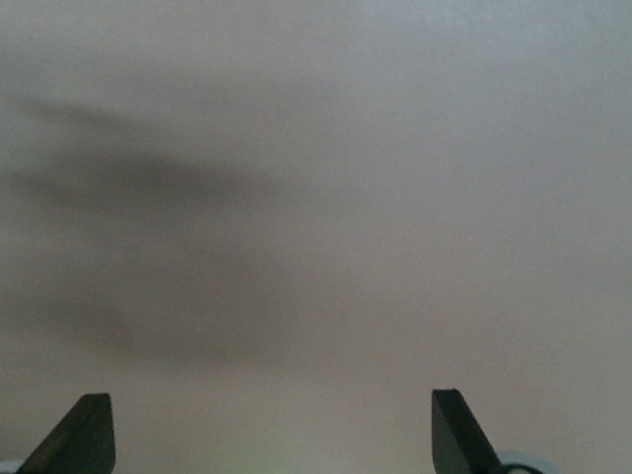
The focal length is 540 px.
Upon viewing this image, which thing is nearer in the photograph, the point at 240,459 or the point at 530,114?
the point at 530,114

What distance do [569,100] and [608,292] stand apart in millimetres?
215

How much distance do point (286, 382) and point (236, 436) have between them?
102 millimetres

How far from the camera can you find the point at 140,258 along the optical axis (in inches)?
23.33

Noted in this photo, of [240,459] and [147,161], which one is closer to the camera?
[147,161]

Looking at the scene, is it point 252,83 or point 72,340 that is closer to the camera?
point 252,83

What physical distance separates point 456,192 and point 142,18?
0.352 meters

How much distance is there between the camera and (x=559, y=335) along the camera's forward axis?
607mm

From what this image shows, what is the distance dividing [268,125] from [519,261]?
0.298 metres

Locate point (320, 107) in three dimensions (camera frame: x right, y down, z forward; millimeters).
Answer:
(4, -127, 525)

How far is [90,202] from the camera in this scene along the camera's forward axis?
57.1cm

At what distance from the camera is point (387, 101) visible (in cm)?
52.0

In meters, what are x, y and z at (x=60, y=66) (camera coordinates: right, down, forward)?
(-0.252, -0.168, 0.519)

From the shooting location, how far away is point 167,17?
0.499 metres

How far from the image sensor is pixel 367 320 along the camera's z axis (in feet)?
1.998

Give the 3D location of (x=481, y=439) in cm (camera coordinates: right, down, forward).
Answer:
(3.7, 4.5, 12.4)

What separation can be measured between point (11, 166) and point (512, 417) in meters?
0.625

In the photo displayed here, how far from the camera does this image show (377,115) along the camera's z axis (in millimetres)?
526

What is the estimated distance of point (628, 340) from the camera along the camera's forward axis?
0.605 m

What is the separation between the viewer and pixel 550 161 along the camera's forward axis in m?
0.536

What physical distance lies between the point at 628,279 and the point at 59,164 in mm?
611

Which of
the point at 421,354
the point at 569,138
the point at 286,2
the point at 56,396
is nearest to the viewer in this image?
the point at 286,2

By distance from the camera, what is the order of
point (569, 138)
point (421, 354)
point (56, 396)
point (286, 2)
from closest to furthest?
point (286, 2), point (569, 138), point (421, 354), point (56, 396)
